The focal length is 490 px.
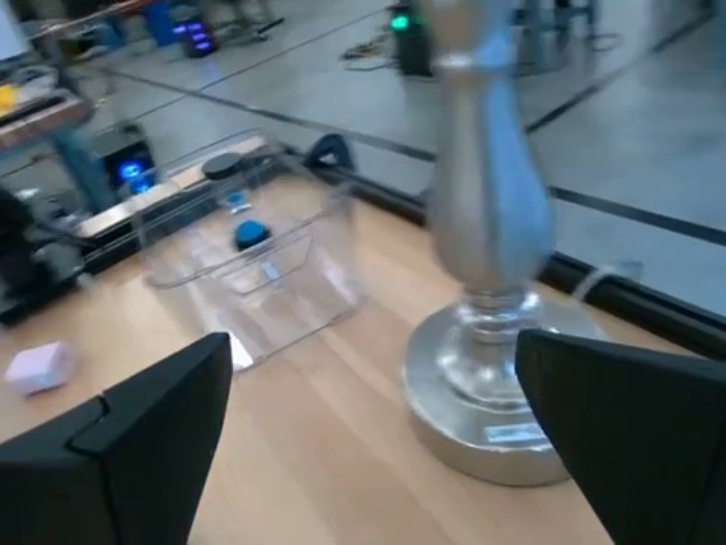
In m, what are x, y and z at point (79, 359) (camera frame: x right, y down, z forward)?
(-0.277, 0.085, 0.462)

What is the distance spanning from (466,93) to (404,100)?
3.275m

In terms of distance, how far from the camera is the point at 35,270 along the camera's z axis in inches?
21.61

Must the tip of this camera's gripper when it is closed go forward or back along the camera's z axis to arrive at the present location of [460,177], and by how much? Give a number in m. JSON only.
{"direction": "forward", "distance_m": 0.114}

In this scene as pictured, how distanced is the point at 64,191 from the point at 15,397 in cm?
266.1

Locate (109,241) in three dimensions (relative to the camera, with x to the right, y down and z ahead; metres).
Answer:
(-0.333, -0.041, 0.625)

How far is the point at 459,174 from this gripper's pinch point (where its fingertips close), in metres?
0.135

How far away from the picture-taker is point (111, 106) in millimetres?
4676

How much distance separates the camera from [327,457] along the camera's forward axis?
0.320 metres

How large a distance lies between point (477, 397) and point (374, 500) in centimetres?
8.6

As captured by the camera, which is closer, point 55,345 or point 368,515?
point 368,515

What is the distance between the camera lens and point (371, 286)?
450 millimetres

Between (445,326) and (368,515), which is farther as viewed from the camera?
(445,326)

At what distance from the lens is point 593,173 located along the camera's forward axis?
2101mm

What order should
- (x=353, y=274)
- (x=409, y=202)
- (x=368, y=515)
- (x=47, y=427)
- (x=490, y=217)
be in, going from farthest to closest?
(x=409, y=202) → (x=353, y=274) → (x=368, y=515) → (x=490, y=217) → (x=47, y=427)

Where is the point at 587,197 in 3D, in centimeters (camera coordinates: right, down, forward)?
(87.6, -29.3, 196.9)

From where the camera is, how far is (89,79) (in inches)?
221.25

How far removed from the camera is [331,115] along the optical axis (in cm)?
339.5

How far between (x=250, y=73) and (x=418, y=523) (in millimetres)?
5236

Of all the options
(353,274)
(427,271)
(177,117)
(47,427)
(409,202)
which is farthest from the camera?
(177,117)

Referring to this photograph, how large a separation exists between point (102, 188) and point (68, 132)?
24.9 cm

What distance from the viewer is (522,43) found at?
131.32 inches

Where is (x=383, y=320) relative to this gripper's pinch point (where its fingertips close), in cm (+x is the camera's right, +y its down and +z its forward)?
(1.2, 2.2, 30.2)

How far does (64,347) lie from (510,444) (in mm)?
407

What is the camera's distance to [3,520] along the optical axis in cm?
4.2

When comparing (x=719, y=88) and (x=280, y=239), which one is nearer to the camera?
(x=280, y=239)

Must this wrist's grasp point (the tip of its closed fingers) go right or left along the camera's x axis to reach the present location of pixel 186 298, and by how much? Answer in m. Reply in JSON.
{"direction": "left", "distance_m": 0.132}
